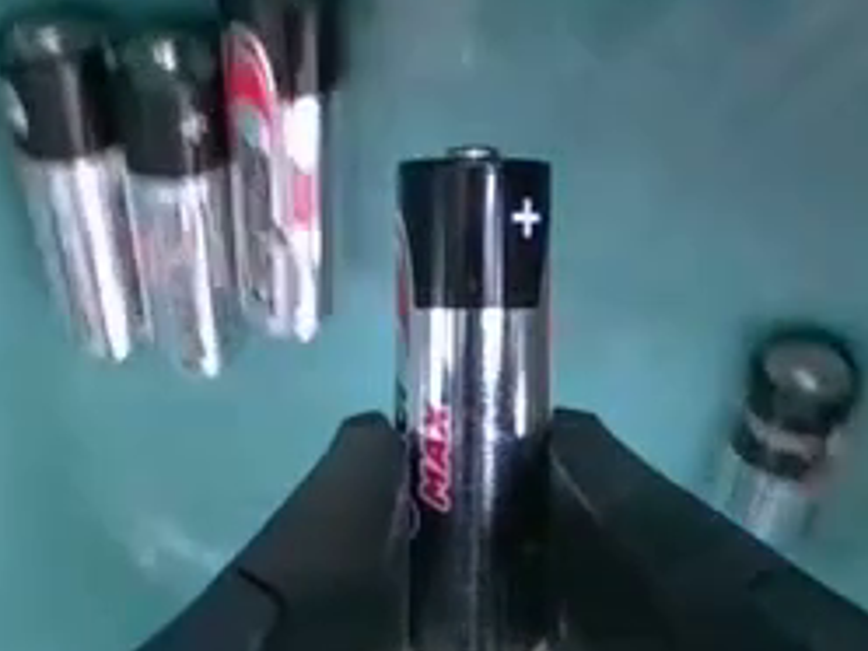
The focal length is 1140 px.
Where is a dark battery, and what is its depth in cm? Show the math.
Location: (463, 327)
Opposite edges: (404, 434), (544, 434)
Apparent size = 544 - 404 = 140 px
Real size ≈ 1.2 cm
Depth = focal length × real size / apparent size = 1140 × 1.2 / 140 = 9.8 cm
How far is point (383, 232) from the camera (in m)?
0.151
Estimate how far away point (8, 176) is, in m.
0.158
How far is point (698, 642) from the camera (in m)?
0.065
